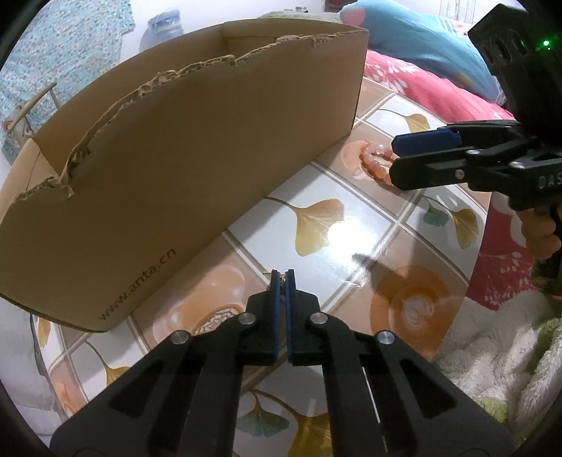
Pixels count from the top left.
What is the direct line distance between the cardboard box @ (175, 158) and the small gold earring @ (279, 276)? 0.081 m.
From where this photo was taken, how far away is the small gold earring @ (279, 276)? 0.118 m.
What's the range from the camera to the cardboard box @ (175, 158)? 0.082 m.
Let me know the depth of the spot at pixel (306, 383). 0.095 m.
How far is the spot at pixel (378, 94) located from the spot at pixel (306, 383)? 0.323 m.
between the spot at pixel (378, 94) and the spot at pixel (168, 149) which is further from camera The spot at pixel (378, 94).
